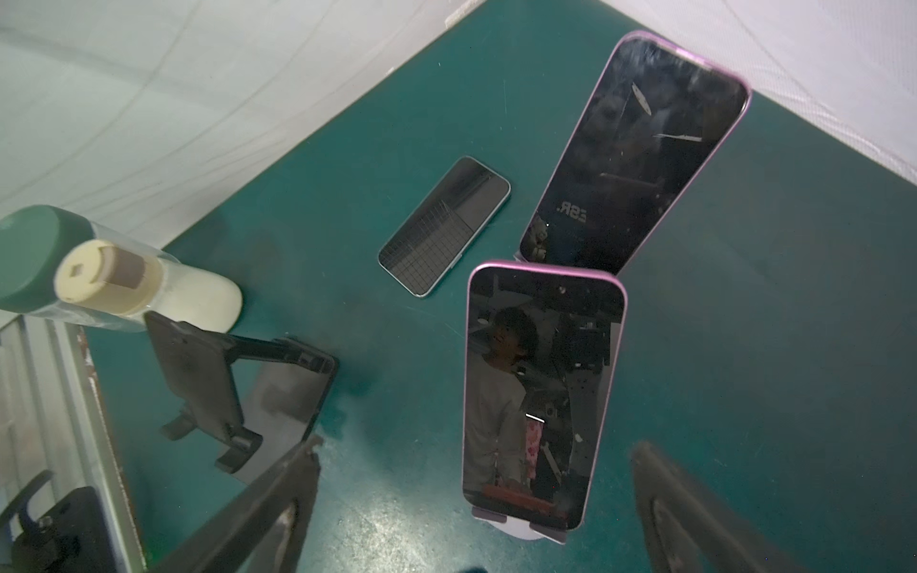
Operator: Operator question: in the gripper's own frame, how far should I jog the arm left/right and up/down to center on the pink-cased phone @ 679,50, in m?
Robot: 0.104 m to the right, then 0.109 m up
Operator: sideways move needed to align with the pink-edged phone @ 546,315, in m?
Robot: 0.035 m to the right
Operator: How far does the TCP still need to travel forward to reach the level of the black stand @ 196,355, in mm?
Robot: 100 mm
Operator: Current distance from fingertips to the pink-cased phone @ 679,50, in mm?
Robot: 198 mm
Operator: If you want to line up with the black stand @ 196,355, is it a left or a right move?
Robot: left
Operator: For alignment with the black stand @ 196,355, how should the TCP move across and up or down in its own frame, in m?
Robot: 0.174 m to the left, then 0.045 m down
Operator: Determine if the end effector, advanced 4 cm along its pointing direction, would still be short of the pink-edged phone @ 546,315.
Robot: yes
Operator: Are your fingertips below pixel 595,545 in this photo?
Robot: no
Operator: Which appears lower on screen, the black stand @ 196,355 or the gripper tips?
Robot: the gripper tips
